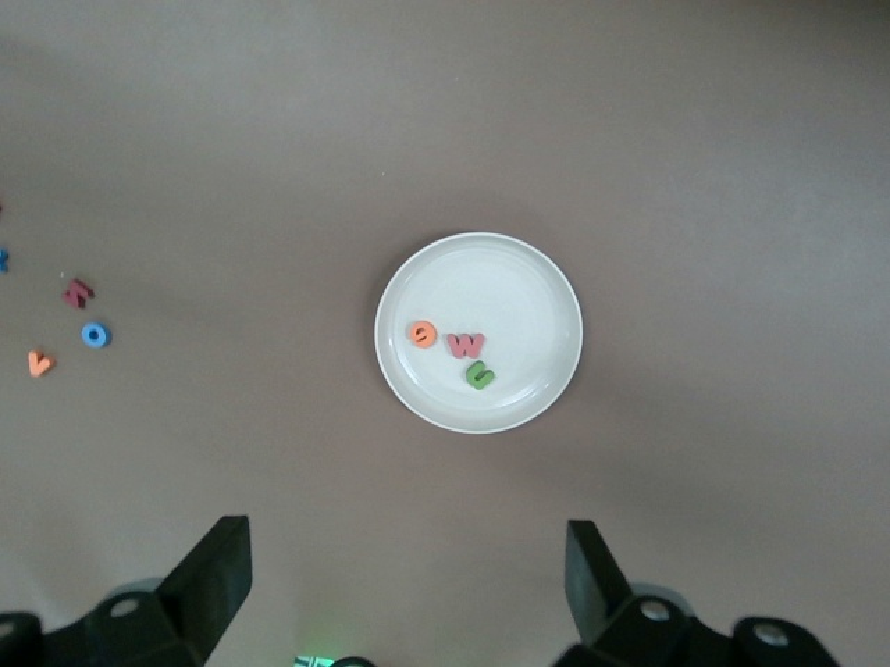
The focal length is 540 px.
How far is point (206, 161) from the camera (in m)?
0.507
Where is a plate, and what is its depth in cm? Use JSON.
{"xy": [492, 285], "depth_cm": 51.9}
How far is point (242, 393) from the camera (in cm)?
56.3
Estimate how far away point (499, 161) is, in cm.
49.7
